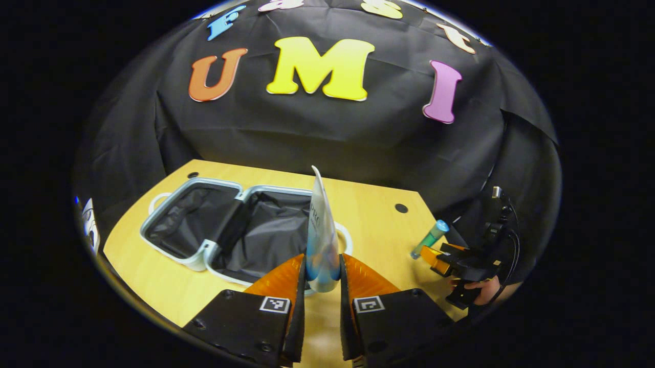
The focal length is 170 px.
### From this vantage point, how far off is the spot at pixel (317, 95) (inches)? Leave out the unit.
18.0

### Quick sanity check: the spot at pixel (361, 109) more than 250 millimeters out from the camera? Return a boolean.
true

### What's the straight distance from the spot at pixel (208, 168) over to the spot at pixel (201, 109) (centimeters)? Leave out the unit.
31.4

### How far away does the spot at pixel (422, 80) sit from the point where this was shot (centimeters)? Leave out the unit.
37.8

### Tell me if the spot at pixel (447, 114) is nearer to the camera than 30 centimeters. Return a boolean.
false

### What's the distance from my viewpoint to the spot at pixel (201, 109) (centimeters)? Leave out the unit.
47.4

